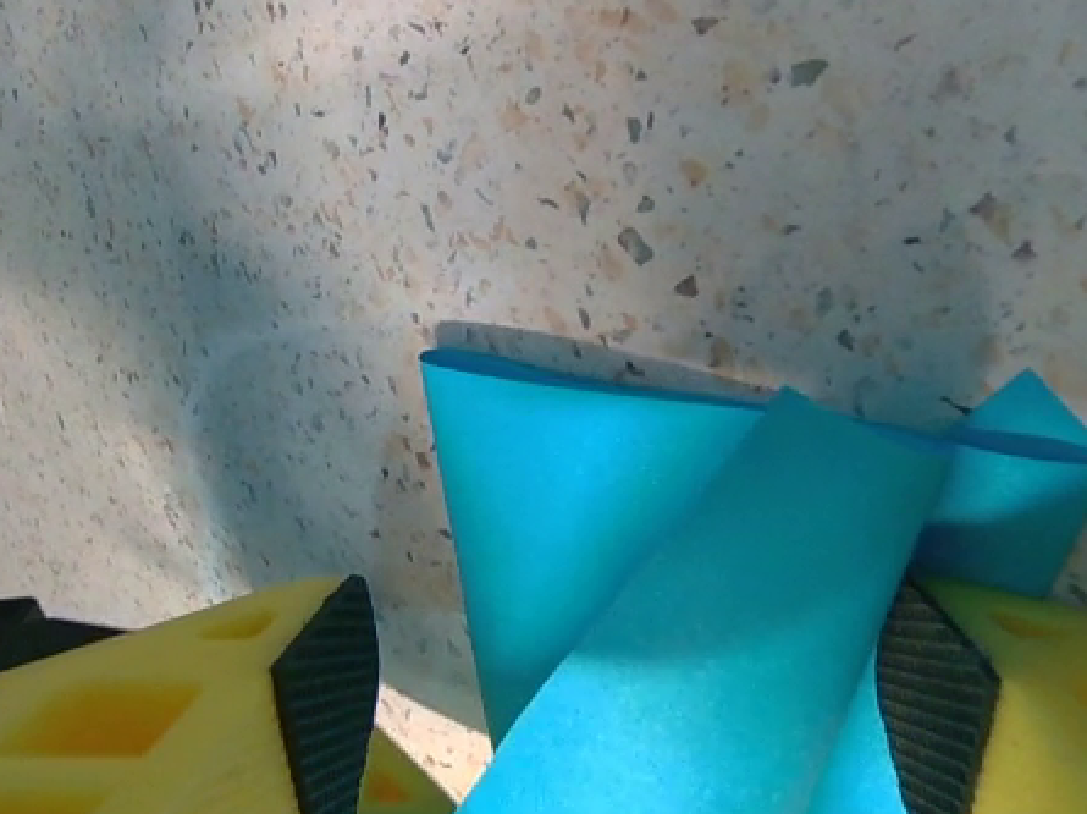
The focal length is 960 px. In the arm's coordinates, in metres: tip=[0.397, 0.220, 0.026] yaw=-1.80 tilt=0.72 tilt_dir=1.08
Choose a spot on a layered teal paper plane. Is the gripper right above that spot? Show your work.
Layered teal paper plane: at (687, 563)
Going straight down, the gripper lands at: (680, 586)
Offset right in the picture ≈ 0.000 m
Offset up in the picture ≈ 0.003 m
Picture right, in the arm's axes = (cos(yaw), sin(yaw)) = (cos(-1.80), sin(-1.80)) = (-0.227, -0.974)
Picture up, in the arm's axes = (-sin(yaw), cos(yaw)) = (0.974, -0.227)
Move = offset right * picture right + offset up * picture up = 0.000 * (-0.227, -0.974) + 0.003 * (0.974, -0.227) = (0.003, -0.001) m
Target = tip + move = (0.397, 0.220) + (0.003, -0.001) = (0.400, 0.219) m
Length of the move = sqrt(0.003^2 + (-0.001)^2) = 0.003 m
Lined up (within 0.02 m)? 0.003 < 0.02, so yes
